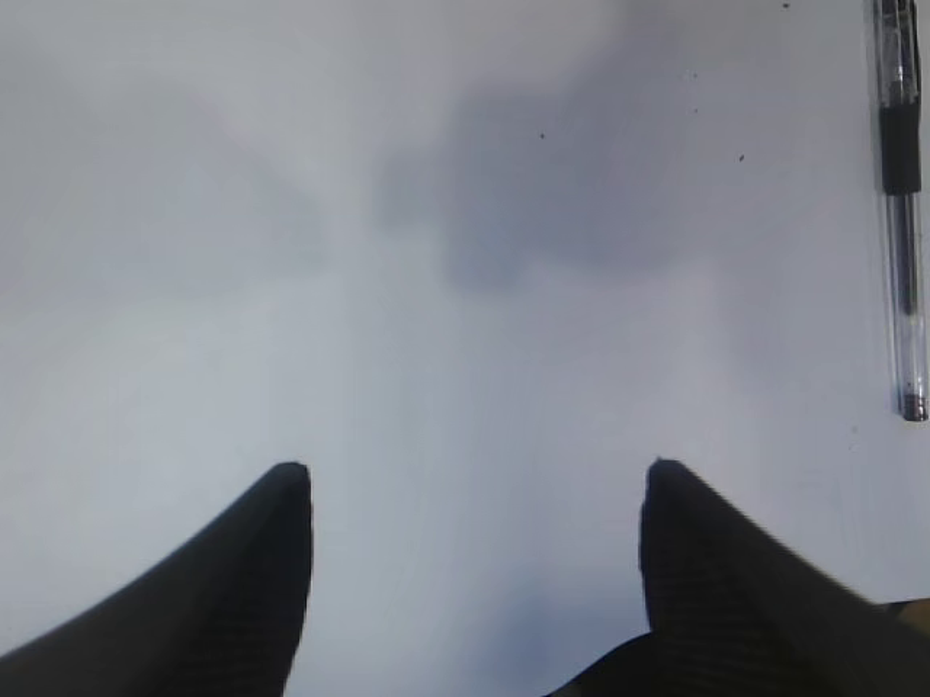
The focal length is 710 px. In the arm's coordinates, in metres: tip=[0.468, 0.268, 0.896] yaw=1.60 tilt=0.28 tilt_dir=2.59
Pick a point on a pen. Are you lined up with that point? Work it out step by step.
Pen: at (898, 141)
Spot straight below the gripper: (416, 371)
Gap right in the image ≈ 0.164 m
Gap up in the image ≈ 0.078 m
Image right, in the arm's axes = (cos(yaw), sin(yaw)) = (cos(1.60), sin(1.60)) = (-0.029, 1.000)
Image up, in the arm's axes = (-sin(yaw), cos(yaw)) = (-1.000, -0.029)
Move = gap right × image right + gap up × image up = 0.164 × (-0.029, 1.000) + 0.078 × (-1.000, -0.029) = (-0.083, 0.162) m
Goal = tip + move = (0.468, 0.268) + (-0.083, 0.162) = (0.385, 0.430) m
Length of the move = √((-0.083)² + 0.162²) = 0.182 m
Lined up (within 0.02 m)? 0.182 ≥ 0.02, so no
